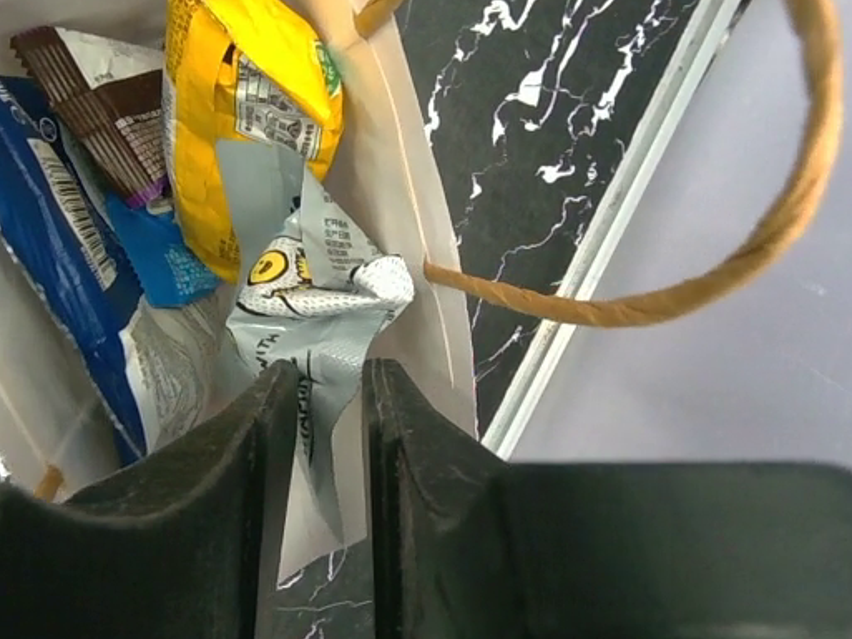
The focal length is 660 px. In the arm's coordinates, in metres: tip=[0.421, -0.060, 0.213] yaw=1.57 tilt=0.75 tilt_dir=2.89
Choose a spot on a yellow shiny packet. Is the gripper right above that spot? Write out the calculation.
Yellow shiny packet: at (253, 75)
Going straight down, the gripper lands at: (331, 370)
Offset right in the picture ~ -0.014 m
Offset up in the picture ~ 0.067 m
Picture right, in the arm's axes = (cos(yaw), sin(yaw)) = (cos(1.57), sin(1.57)) = (0.001, 1.000)
Picture up, in the arm's axes = (-sin(yaw), cos(yaw)) = (-1.000, 0.001)
Move = offset right * picture right + offset up * picture up = -0.014 * (0.001, 1.000) + 0.067 * (-1.000, 0.001) = (-0.067, -0.014) m
Target = tip + move = (0.421, -0.060) + (-0.067, -0.014) = (0.354, -0.074) m
Length of the move = sqrt((-0.067)**2 + (-0.014)**2) = 0.068 m
Lined up (within 0.02 m)? 0.068 >= 0.02, so no
